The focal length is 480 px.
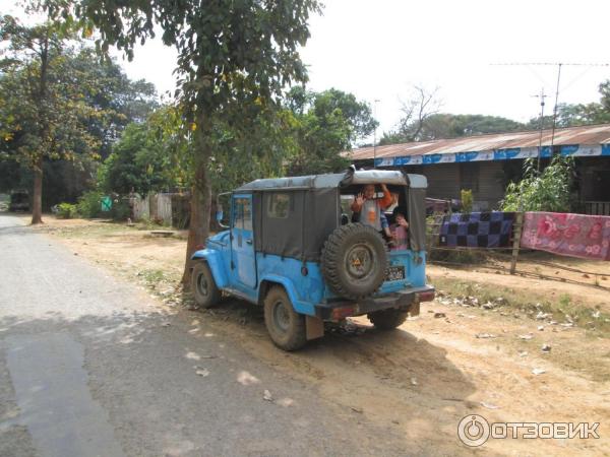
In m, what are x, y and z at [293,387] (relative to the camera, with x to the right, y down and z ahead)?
(-0.11, 1.54, 4.64)

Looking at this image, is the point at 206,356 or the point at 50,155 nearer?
the point at 206,356

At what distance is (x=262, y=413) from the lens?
4.05 meters

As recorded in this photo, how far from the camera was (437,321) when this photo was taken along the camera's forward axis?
7062mm

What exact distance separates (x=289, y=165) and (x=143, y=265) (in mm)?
8811

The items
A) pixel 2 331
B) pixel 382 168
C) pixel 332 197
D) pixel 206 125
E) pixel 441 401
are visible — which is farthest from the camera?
pixel 382 168

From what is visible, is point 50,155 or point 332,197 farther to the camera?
point 50,155

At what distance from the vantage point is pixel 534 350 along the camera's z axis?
225 inches

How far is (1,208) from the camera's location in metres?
57.7

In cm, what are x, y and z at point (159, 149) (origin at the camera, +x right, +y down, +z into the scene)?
(-250, -135, 823)

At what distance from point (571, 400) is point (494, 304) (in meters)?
3.62

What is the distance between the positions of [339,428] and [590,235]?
7.05m

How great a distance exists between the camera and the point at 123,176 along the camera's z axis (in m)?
30.3

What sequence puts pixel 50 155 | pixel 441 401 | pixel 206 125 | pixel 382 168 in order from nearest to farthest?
pixel 441 401 < pixel 206 125 < pixel 382 168 < pixel 50 155

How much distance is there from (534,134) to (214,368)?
52.7ft

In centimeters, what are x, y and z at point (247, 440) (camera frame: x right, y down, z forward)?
(-43, 159, 361)

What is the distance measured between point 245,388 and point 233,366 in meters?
0.64

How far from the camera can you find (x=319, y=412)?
13.4 feet

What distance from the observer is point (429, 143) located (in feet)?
69.7

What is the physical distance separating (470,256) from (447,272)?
123cm

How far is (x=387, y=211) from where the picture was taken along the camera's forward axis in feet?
19.2

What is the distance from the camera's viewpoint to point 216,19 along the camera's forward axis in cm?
697

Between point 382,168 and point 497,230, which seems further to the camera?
point 382,168
